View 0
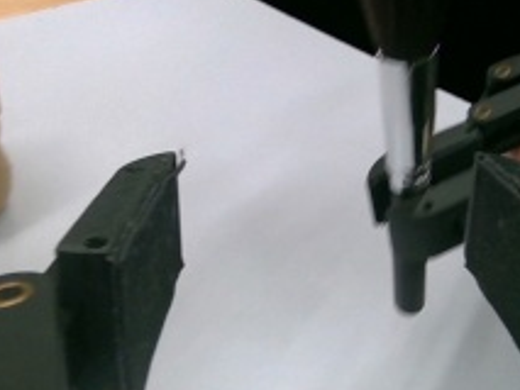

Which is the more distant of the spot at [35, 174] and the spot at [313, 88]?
The spot at [313, 88].
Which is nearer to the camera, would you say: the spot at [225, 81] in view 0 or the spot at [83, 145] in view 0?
The spot at [83, 145] in view 0.
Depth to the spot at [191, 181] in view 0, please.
329 mm.
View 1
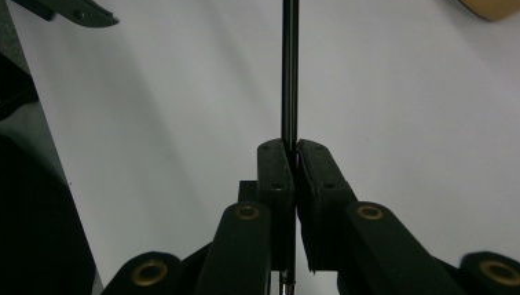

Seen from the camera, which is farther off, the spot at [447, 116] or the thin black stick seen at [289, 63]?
The spot at [447, 116].
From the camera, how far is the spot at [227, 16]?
223 mm.
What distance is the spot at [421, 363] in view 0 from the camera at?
262 mm.
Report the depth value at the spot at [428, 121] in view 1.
195 mm.
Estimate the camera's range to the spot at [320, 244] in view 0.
310 mm.
